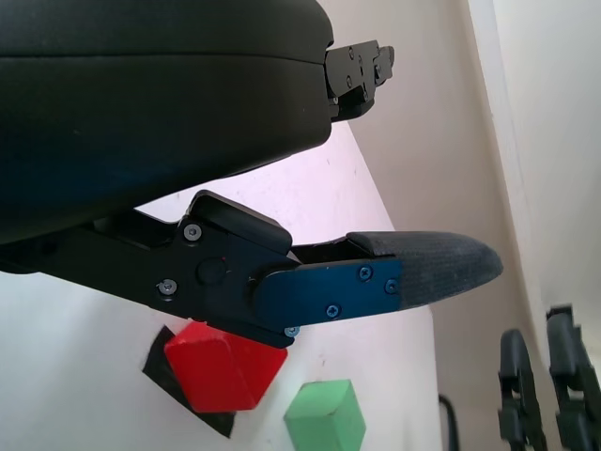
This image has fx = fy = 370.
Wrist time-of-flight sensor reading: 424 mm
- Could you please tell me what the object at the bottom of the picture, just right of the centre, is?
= It is a green block.
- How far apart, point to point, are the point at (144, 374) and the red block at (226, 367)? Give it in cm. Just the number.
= 3.4
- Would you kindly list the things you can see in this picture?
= I can see a black gripper, a red block, a green block, a flat black patch, a white table and some dark finger-like parts.
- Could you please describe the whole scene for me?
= A black robotic gripper with a blue section and a dark grey fingertip reaches across the view above a white table. Below it on the table are a red block, with a flat black patch beneath it, and a green block. A pale wall or floor area is in the background, with some dark finger-like parts at the lower right.
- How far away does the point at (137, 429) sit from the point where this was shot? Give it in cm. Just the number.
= 14.7
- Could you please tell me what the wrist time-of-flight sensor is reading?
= It reads 424 mm.
